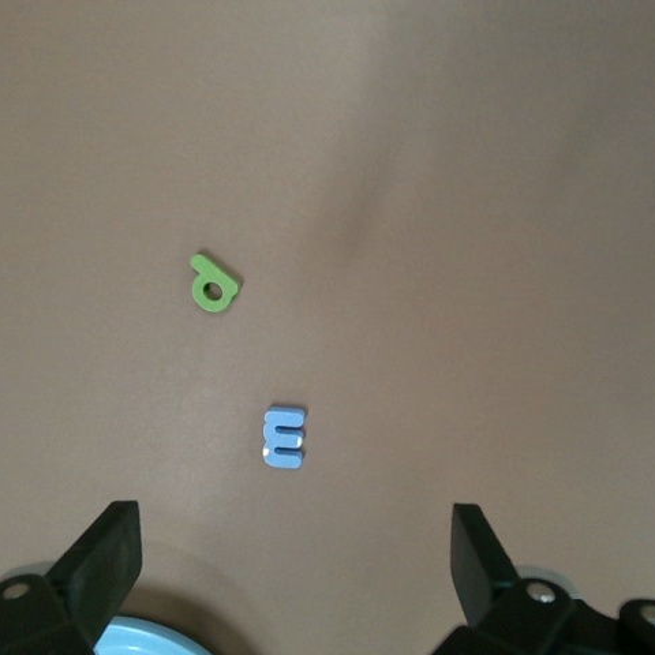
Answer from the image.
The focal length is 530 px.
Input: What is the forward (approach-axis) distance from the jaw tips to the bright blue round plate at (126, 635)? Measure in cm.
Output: ~18.1 cm
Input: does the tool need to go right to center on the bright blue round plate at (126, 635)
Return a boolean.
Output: false
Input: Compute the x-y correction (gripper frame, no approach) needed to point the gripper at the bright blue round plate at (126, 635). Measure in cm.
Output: 12.9 cm left, then 16.1 cm down
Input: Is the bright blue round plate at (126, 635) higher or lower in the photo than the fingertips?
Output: lower
